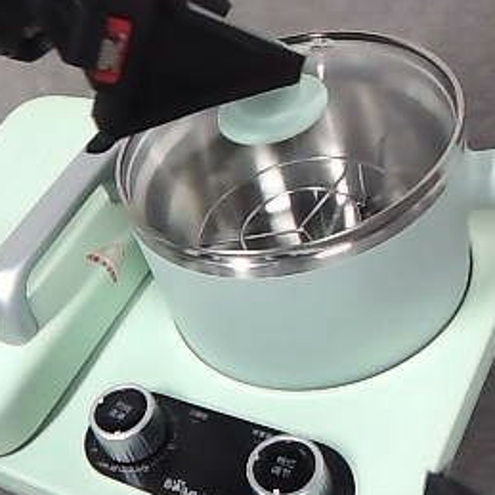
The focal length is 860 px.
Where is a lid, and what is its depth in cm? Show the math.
Position in the image: (348, 125)
Opposite edges: (159, 251), (446, 68)
Span in the image = sqrt((446 - 159)^2 + (251 - 68)^2) = 340 px
Real span ≈ 15.3 cm
Distance from the camera = focal length * real span / span in the image = 860 * 15.3 / 340 = 38.7 cm
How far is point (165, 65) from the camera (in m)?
0.345
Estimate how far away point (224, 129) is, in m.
0.386
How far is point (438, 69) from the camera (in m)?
0.389
